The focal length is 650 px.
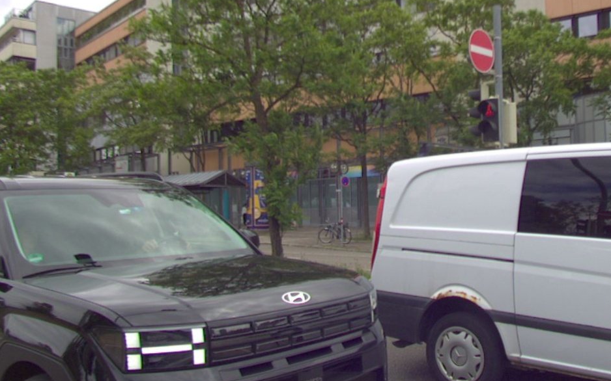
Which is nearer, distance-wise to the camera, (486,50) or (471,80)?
(486,50)

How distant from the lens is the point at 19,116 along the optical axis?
50298mm

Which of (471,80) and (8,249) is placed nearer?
(8,249)

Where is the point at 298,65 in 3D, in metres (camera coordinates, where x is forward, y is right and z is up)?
(12.14, -0.10, 2.25)

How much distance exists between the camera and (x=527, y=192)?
5838 millimetres

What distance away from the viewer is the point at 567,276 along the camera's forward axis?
426cm

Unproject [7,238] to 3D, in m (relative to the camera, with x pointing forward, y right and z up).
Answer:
(6.01, -2.61, -0.42)

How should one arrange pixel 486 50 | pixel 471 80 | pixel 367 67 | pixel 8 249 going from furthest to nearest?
pixel 471 80 > pixel 367 67 > pixel 486 50 > pixel 8 249

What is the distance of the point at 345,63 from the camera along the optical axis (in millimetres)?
11733

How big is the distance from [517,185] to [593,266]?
6.27 ft

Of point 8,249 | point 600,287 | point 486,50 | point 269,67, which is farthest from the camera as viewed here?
point 269,67

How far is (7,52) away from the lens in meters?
79.0

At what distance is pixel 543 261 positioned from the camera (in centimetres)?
440

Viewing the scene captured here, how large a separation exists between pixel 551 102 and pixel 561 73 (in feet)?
8.61

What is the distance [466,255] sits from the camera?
4.81 meters

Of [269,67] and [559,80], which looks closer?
[269,67]

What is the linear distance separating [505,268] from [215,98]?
399 inches

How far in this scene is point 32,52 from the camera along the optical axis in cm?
7859

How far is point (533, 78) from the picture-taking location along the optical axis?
1012 inches

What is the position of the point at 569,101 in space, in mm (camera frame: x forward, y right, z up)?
(23458, 9894, 3258)

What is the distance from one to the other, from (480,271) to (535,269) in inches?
17.1

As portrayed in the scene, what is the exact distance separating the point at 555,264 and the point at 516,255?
290 millimetres

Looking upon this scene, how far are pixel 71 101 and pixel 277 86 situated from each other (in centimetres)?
4022
